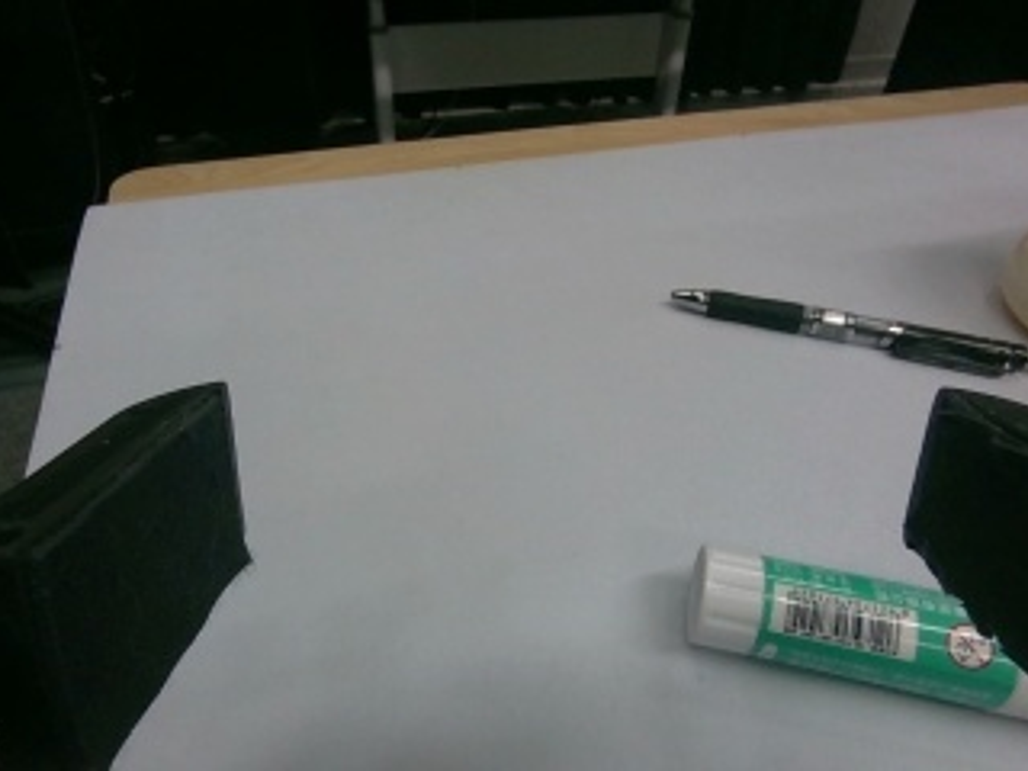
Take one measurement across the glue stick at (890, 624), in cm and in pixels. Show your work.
Actual span ≈ 2.4 cm
Endpoints: (878, 682), (900, 585)
Apparent span = √((900 - 878)² + (682 - 585)²) = 99 px
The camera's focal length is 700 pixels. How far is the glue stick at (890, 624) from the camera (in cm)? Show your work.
Depth = focal length × actual span / apparent span = 700 × 2.4 / 99 = 17.0 cm
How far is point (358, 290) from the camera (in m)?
0.308
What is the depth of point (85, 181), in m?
1.270
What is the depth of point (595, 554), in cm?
20.4
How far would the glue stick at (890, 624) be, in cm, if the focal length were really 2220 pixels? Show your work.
Depth = focal length × actual span / apparent span = 2220 × 2.4 / 99 = 53.8 cm
